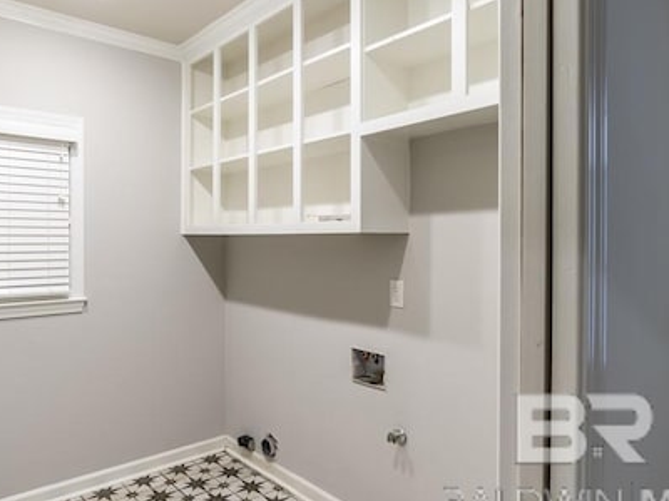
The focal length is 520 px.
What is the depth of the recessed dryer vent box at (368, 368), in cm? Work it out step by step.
Edge pixels: (368, 350), (368, 386)
Actual span ~ 16.9 cm
Apparent span = 386 - 350 = 36 px
Distance from the camera = focal length * actual span / apparent span = 520 * 16.9 / 36 = 244.1 cm
